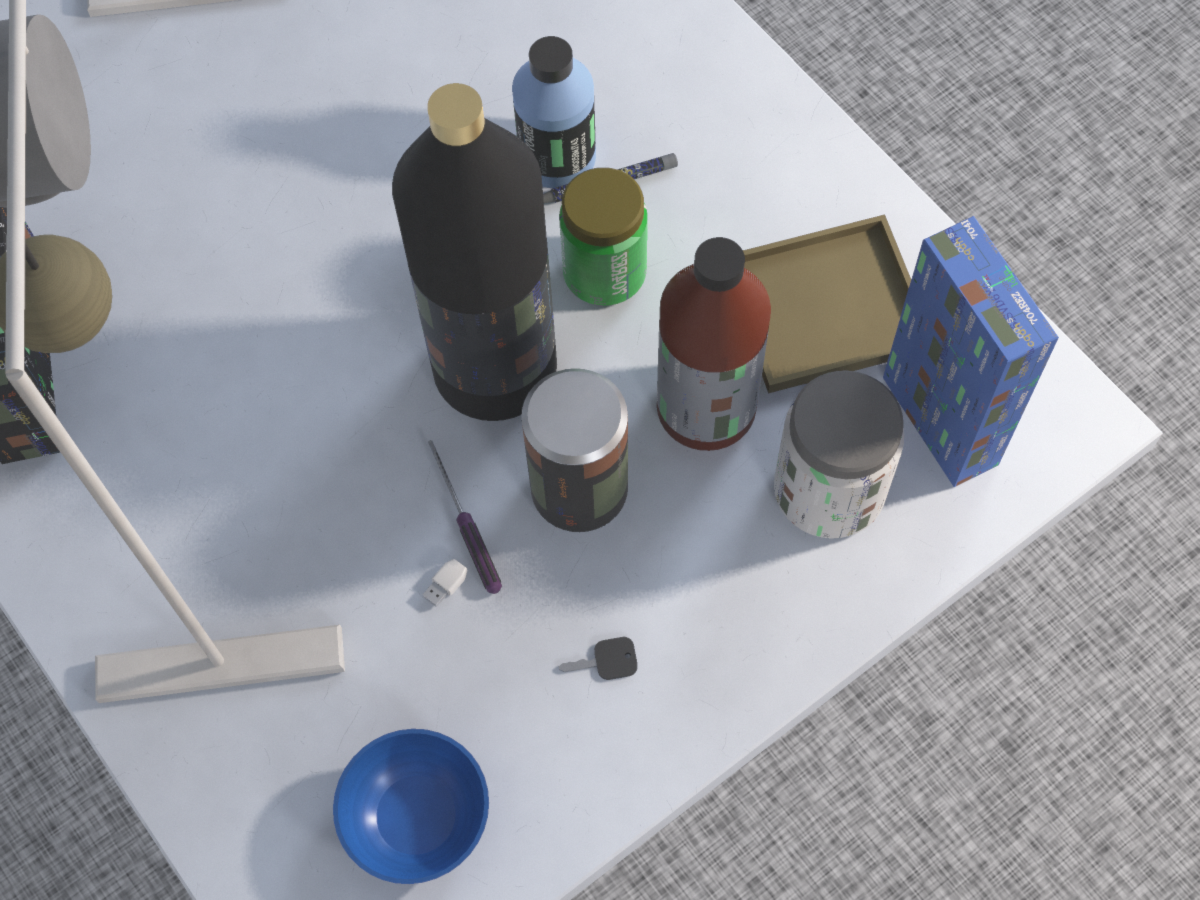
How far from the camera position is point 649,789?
112.5cm

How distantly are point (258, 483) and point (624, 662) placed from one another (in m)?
0.28

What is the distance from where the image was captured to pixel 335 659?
1.15 meters

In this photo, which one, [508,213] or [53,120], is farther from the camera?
[508,213]

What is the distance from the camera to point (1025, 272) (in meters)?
2.29

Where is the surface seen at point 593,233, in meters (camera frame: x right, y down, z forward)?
(-0.004, -0.144, 1.181)

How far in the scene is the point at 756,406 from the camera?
1210mm

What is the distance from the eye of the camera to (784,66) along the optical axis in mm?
1350

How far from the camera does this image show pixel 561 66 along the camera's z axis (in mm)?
1203

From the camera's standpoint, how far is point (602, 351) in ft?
4.11

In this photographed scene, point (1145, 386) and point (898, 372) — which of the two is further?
point (1145, 386)

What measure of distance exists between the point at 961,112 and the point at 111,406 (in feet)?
4.86

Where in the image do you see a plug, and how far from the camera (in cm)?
(445, 582), 117.4 cm

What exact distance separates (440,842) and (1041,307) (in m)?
1.41

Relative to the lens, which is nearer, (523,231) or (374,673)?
(523,231)

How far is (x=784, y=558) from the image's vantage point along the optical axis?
1188 mm

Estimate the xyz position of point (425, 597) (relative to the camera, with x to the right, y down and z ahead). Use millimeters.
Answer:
(-115, 97, 1173)

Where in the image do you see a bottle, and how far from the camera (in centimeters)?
(556, 111), 122.6 centimeters

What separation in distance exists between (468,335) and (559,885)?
347 mm
